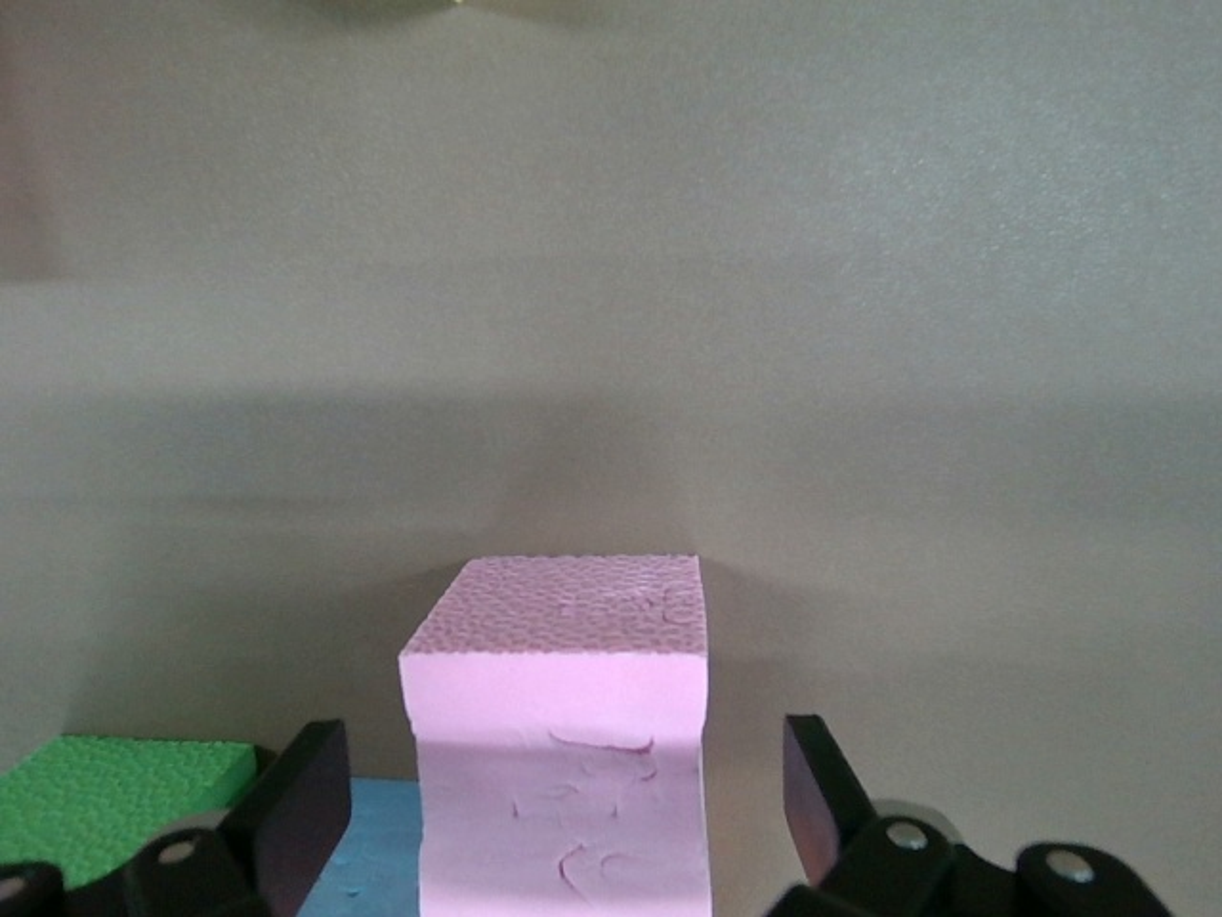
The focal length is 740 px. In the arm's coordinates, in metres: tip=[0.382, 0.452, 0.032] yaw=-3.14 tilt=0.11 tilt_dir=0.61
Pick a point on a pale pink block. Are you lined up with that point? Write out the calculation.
Pale pink block: at (564, 747)
Going straight down, the gripper lands at: (566, 730)
Error right in the image ≈ 0.005 m
Error up in the image ≈ 0.015 m, after correcting for the viewing angle (in raw pixels, the point is below the landing spot)
Image right, in the arm's axes = (cos(yaw), sin(yaw)) = (cos(-3.14), sin(-3.14)) = (-1.000, -0.002)
Image up, in the arm's axes = (-sin(yaw), cos(yaw)) = (0.002, -1.000)
Move = error right × image right + error up × image up = 0.005 × (-1.000, -0.002) + 0.015 × (0.002, -1.000) = (-0.005, -0.015) m
Target = tip + move = (0.382, 0.452) + (-0.005, -0.015) = (0.377, 0.437) m
Length of the move = √((-0.005)² + (-0.015)²) = 0.016 m
Lined up (within 0.02 m)? 0.016 < 0.02, so yes
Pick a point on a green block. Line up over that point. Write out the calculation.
Green block: at (115, 793)
Going straight down, the gripper lands at: (566, 730)
Error right in the image ≈ -0.119 m
Error up in the image ≈ -0.028 m
Image right, in the arm's axes = (cos(yaw), sin(yaw)) = (cos(-3.14), sin(-3.14)) = (-1.000, -0.002)
Image up, in the arm's axes = (-sin(yaw), cos(yaw)) = (0.002, -1.000)
Move = error right × image right + error up × image up = -0.119 × (-1.000, -0.002) + (-0.028) × (0.002, -1.000) = (0.119, 0.028) m
Target = tip + move = (0.382, 0.452) + (0.119, 0.028) = (0.501, 0.480) m
Length of the move = √(0.119² + 0.028²) = 0.122 m
Lined up already (within 0.02 m)? 0.122 ≥ 0.02, so no
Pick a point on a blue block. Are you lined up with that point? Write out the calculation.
Blue block: at (365, 851)
Going straight down, the gripper lands at: (566, 730)
Error right in the image ≈ -0.052 m
Error up in the image ≈ -0.039 m
Image right, in the arm's axes = (cos(yaw), sin(yaw)) = (cos(-3.14), sin(-3.14)) = (-1.000, -0.002)
Image up, in the arm's axes = (-sin(yaw), cos(yaw)) = (0.002, -1.000)
Move = error right × image right + error up × image up = -0.052 × (-1.000, -0.002) + (-0.039) × (0.002, -1.000) = (0.052, 0.039) m
Target = tip + move = (0.382, 0.452) + (0.052, 0.039) = (0.434, 0.491) m
Length of the move = √(0.052² + 0.039²) = 0.065 m
Lined up (within 0.02 m)? 0.065 ≥ 0.02, so no
